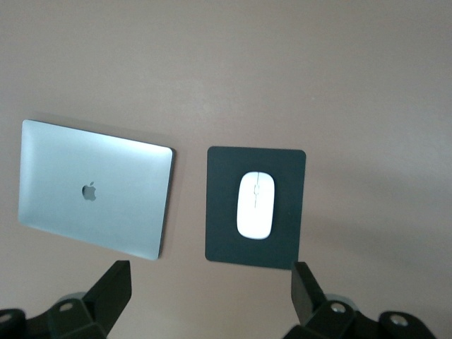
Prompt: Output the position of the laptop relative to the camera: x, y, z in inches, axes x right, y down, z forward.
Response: [-9.8, 1.2, 19.9]

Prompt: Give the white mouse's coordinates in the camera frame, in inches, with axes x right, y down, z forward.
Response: [1.8, 1.2, 17.3]

